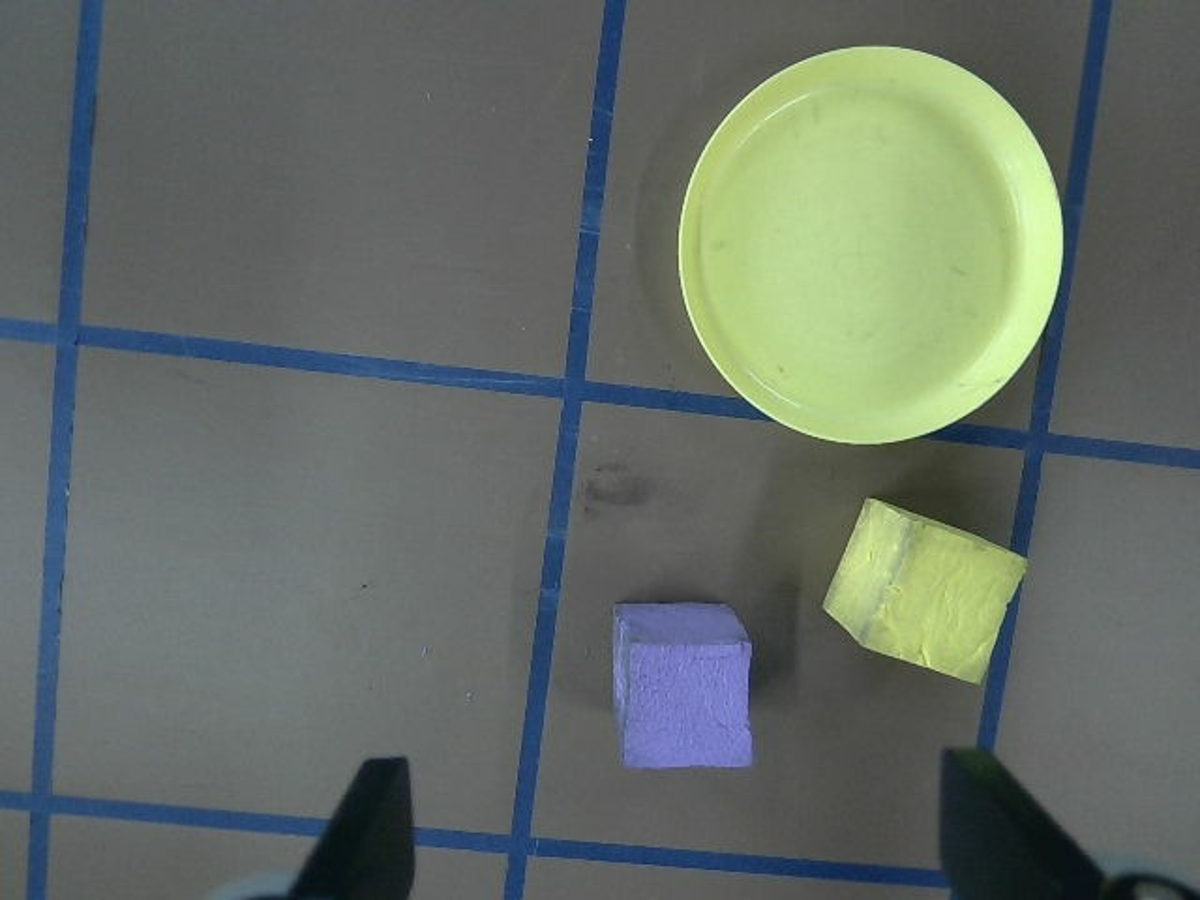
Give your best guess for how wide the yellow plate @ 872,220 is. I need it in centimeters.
Roughly 18.4 cm
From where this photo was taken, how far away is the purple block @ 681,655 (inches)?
Roughly 14.9 in
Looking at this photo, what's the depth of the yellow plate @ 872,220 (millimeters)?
Roughly 423 mm
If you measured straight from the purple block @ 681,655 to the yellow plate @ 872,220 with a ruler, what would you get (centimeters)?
Roughly 22.8 cm
